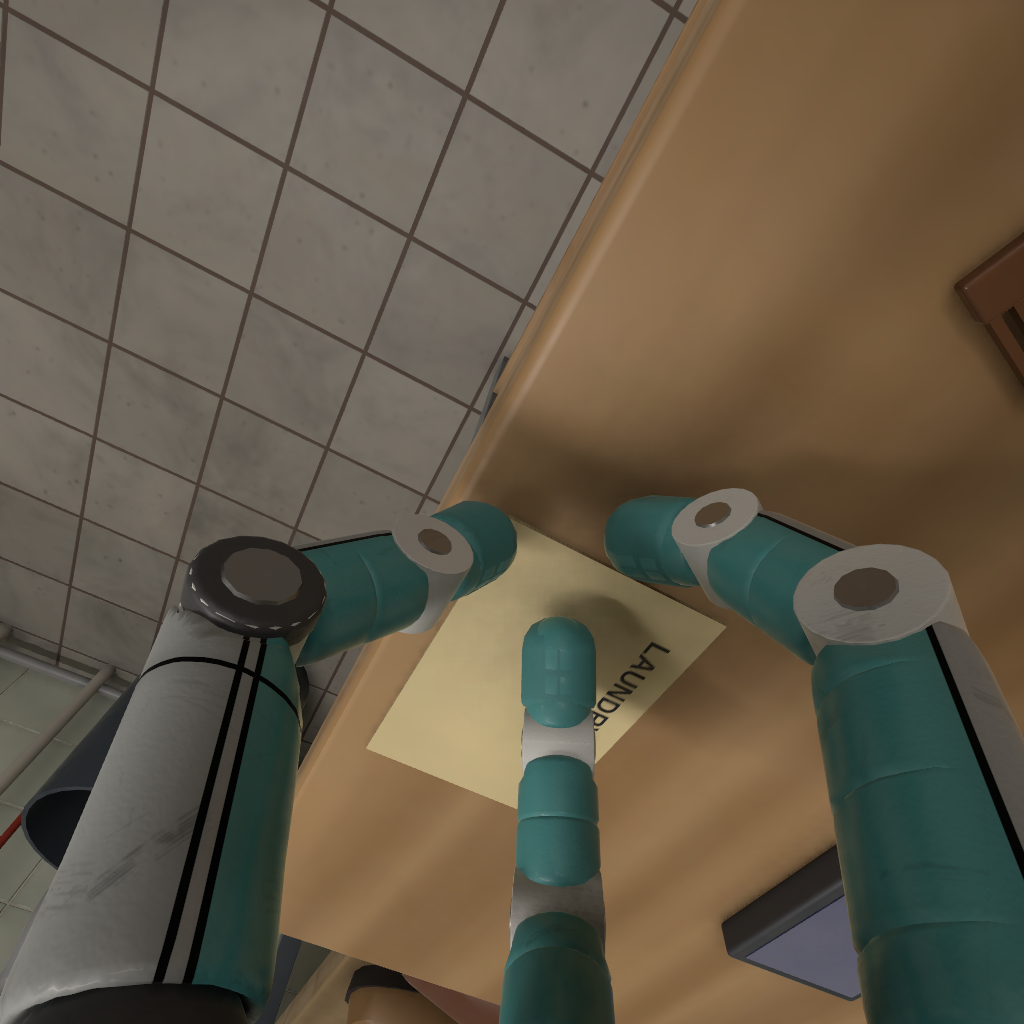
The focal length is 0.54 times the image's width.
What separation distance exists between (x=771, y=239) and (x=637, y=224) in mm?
26

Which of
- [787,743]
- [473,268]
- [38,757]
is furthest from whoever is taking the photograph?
[38,757]

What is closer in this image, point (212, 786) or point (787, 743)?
point (212, 786)

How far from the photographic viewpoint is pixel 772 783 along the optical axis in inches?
7.30

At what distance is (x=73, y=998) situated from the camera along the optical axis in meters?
0.042

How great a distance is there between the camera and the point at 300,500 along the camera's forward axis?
112.6 cm

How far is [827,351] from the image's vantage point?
0.394ft

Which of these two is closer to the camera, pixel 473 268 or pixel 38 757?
pixel 473 268

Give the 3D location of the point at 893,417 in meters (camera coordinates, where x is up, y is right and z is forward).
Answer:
(0.021, 0.083, 0.126)

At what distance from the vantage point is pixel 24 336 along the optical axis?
1005 millimetres

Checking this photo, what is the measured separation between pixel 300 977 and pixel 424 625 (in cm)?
147.5

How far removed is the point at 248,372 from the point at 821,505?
1048mm

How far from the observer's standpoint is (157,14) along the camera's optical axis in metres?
0.775

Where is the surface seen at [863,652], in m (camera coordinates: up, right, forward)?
(-0.016, 0.040, 0.067)

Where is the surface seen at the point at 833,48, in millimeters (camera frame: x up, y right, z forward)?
(78, 54, 97)

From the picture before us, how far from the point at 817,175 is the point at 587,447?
0.067 meters

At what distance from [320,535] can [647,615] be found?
3.583 ft

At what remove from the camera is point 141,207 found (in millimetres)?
892

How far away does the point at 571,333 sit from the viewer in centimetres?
12.2

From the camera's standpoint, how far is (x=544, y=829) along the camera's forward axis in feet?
0.388

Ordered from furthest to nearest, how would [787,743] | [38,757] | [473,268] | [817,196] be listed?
[38,757]
[473,268]
[787,743]
[817,196]

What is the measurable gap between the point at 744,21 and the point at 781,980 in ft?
1.065

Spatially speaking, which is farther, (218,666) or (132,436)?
(132,436)
